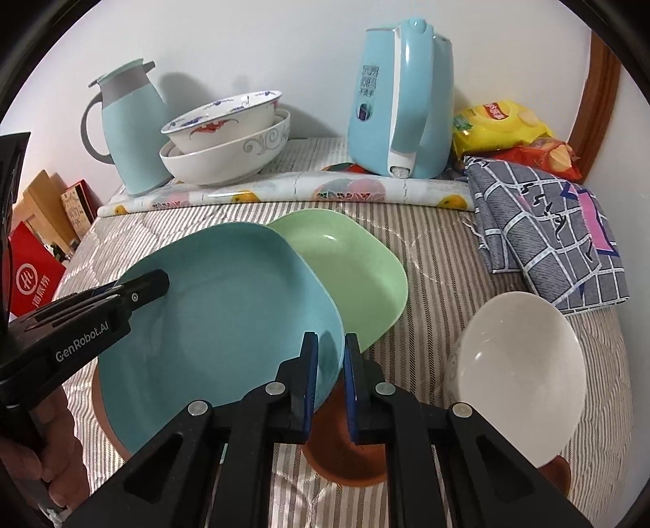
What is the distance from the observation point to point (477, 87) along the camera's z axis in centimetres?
27.9

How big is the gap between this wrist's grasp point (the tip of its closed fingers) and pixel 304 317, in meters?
0.024

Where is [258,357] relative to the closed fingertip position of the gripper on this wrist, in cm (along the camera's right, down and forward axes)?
(-4.5, 1.3, 1.3)

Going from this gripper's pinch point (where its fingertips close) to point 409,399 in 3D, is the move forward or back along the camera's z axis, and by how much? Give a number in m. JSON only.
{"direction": "back", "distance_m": 0.059}

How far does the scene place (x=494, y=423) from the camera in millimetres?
141

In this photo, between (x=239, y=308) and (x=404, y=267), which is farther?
(x=404, y=267)

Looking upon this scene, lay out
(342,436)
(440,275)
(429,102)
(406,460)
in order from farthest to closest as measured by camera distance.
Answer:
(440,275) → (429,102) → (342,436) → (406,460)

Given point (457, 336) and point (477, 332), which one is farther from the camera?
point (457, 336)

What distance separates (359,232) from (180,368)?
0.179 metres

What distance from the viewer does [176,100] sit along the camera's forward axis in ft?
1.042

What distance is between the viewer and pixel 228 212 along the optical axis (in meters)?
0.283

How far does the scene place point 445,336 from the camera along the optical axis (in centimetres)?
18.7

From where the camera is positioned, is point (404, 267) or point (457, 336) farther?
point (404, 267)

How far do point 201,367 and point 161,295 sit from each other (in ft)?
0.188

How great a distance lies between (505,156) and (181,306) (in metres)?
0.434

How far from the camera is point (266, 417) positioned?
2.49 inches

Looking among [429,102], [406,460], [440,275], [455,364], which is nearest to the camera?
[406,460]

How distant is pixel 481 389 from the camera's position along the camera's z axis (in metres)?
0.158

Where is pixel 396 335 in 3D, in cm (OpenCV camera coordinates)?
(5.2, 4.7, 19.0)

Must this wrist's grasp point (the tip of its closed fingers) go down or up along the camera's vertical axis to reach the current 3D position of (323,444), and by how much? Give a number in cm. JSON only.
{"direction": "down", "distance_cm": 6.9}

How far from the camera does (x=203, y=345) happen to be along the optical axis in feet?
0.488

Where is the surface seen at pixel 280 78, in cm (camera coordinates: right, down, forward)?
(-8.1, -32.5, 31.0)

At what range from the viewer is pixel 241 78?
0.998 ft

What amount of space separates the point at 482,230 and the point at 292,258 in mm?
208

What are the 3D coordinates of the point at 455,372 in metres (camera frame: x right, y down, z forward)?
(0.069, 0.053, 0.119)

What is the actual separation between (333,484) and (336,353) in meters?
0.108

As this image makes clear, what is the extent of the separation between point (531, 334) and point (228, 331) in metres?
0.228
